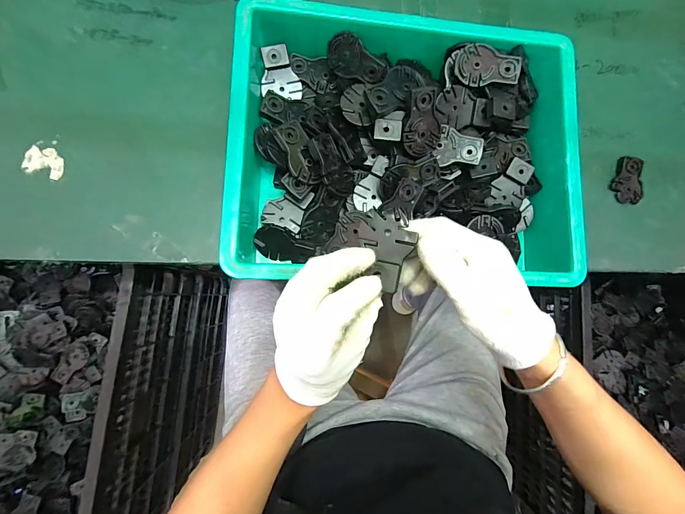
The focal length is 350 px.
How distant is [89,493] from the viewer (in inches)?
19.10

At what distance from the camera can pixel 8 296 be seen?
636mm

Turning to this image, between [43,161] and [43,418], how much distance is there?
0.440 meters

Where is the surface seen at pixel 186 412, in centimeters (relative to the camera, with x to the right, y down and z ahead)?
(-33.6, 33.9, 79.5)

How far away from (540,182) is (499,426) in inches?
14.44

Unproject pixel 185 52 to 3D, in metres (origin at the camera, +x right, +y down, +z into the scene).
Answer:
(-0.175, -0.231, 0.408)

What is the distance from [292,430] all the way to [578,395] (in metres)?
0.217

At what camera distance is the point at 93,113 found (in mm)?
391

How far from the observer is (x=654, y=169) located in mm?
431

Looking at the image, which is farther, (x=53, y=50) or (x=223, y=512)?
(x=53, y=50)

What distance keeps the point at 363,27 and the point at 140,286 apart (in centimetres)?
47.5

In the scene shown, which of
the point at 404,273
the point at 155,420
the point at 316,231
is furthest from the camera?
the point at 155,420

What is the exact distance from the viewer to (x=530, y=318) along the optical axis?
0.791 ft

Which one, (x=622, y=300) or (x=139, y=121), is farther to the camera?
(x=622, y=300)

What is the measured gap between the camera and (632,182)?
41.9cm

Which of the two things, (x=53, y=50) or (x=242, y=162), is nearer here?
(x=242, y=162)

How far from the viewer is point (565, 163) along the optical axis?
345 millimetres

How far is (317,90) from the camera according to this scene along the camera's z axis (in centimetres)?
38.9

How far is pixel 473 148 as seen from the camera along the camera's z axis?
351 millimetres

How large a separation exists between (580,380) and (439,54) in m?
0.341

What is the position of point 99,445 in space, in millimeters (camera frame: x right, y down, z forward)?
(-321, 251, 492)

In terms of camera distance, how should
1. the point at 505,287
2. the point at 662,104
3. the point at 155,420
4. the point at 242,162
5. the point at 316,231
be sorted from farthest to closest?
the point at 155,420 > the point at 662,104 > the point at 316,231 > the point at 242,162 > the point at 505,287

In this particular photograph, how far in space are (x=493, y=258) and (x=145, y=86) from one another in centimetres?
40.5
